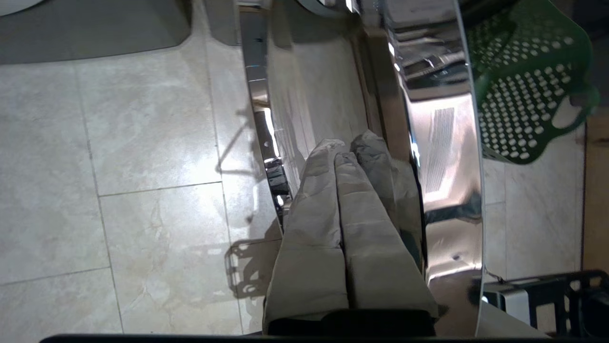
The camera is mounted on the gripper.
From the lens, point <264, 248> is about 958 mm away.
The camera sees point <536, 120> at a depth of 825 mm.
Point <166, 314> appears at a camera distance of 921 mm.
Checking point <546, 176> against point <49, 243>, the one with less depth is point <49, 243>.
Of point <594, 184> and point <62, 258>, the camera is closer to point <62, 258>.
